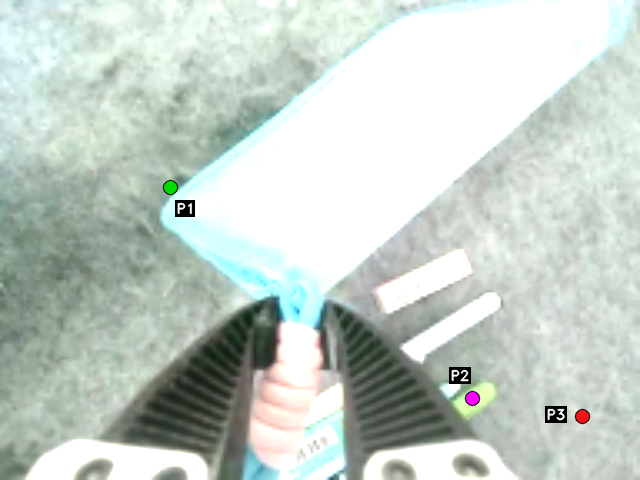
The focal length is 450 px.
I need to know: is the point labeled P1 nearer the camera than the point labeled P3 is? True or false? True
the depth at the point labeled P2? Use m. Estimated at 0.275 m.
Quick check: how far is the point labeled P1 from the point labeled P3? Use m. I get 0.298 m.
